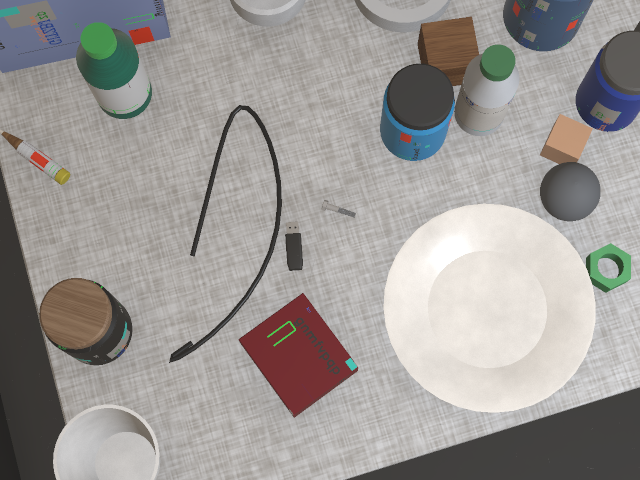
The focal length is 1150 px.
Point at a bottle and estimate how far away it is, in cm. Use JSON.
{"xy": [113, 71], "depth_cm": 104.5}
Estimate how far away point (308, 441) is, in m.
1.070
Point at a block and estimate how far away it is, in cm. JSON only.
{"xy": [448, 46], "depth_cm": 110.7}
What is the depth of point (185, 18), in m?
1.170
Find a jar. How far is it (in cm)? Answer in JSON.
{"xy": [85, 321], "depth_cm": 98.8}
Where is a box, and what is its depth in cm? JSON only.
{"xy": [298, 355], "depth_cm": 105.9}
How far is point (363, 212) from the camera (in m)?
1.121
